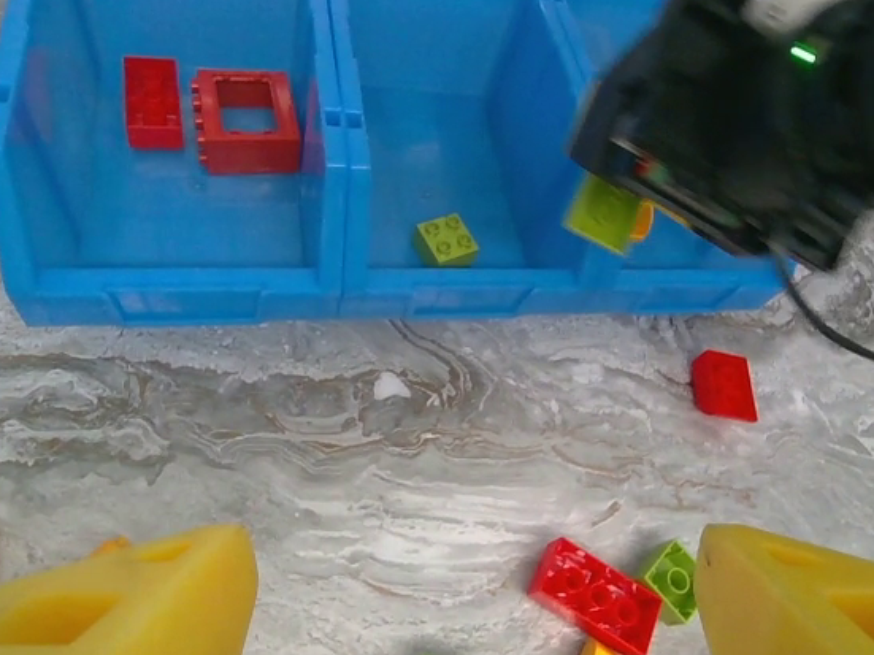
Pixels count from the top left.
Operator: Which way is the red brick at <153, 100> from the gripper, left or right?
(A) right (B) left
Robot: B
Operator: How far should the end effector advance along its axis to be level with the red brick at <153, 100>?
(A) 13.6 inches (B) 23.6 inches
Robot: A
